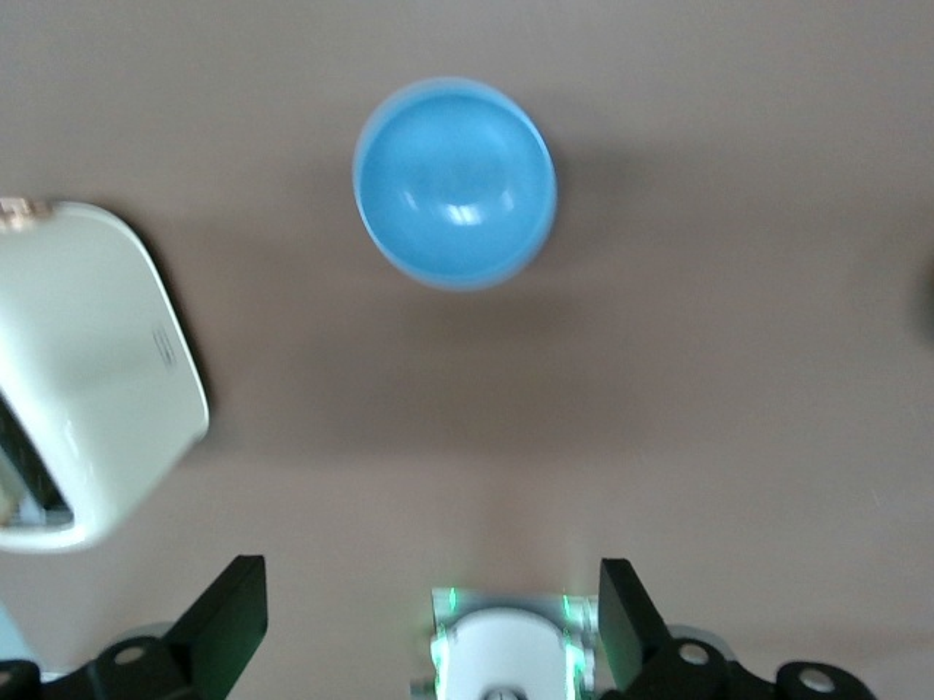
Question: Current distance from fingertips to the toaster @ (89, 379) (inches)? Number only.
Answer: 13.7

Question: On the wrist camera, does the arm need to shift up or down to be pointed dead at the blue bowl @ (454, 183)?
Answer: up

Question: Robot, how far forward along the gripper's axis is the blue bowl @ (454, 183) from your fingertips (inches)? Number only.
Answer: 10.6

